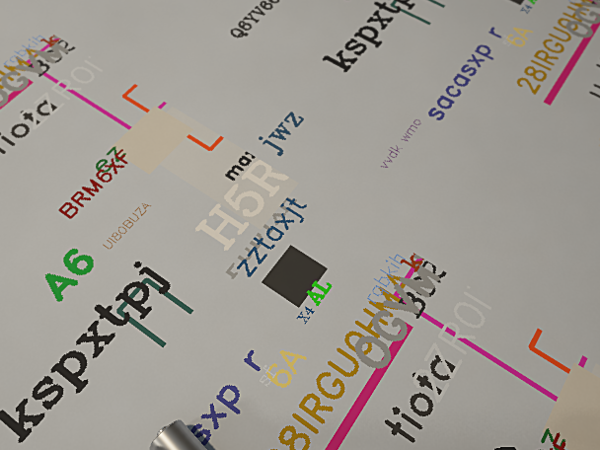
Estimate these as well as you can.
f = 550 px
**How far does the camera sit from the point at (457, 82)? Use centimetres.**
21.1 centimetres.

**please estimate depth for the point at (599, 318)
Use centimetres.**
16.9 centimetres from the camera.

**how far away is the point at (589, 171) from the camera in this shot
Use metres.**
Estimated at 0.194 metres.

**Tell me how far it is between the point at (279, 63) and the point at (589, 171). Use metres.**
Around 0.119 metres.

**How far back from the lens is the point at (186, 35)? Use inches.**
8.6 inches, roughly.

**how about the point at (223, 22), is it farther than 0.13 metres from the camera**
yes

